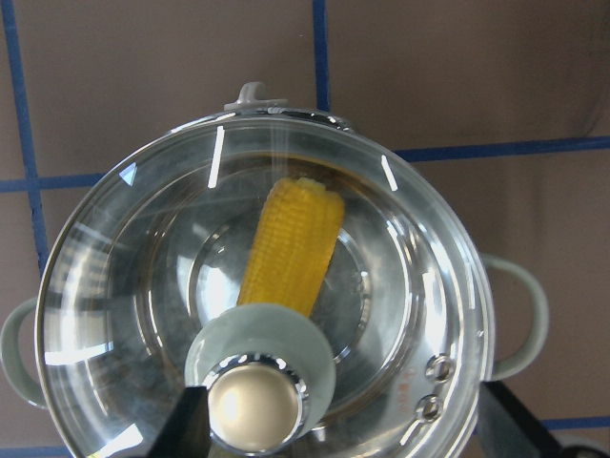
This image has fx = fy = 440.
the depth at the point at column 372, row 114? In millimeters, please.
341 mm
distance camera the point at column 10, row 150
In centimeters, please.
35.2 cm
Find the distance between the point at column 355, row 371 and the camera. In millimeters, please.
308 mm
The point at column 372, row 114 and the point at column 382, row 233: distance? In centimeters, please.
10.0 cm
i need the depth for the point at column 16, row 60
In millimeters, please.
340 mm
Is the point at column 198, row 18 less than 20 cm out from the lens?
nope
